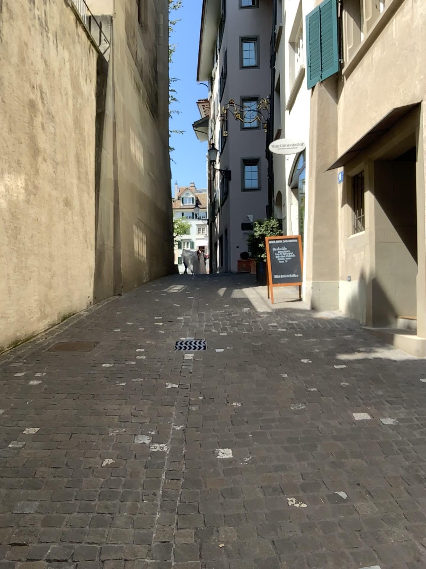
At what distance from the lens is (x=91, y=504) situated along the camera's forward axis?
231 centimetres

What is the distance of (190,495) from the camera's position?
2410mm

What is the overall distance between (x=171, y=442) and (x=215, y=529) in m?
0.89

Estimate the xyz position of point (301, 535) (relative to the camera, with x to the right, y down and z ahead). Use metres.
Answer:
(0.38, 1.10, 2.08)

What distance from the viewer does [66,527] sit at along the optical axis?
7.05 feet

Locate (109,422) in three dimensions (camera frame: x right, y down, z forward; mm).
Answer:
(-718, 951, 3262)

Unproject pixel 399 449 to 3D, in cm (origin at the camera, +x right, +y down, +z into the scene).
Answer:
(109, 97, 281)

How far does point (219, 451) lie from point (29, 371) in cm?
226

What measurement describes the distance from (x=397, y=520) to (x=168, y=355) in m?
3.03

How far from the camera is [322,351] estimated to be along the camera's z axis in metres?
4.89

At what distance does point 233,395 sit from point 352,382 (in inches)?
39.8

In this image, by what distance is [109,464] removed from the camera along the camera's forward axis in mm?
2689

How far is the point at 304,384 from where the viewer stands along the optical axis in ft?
13.0

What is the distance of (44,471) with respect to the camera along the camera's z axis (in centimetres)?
262

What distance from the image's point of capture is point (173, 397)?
3.75 meters

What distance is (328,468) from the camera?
8.57 feet
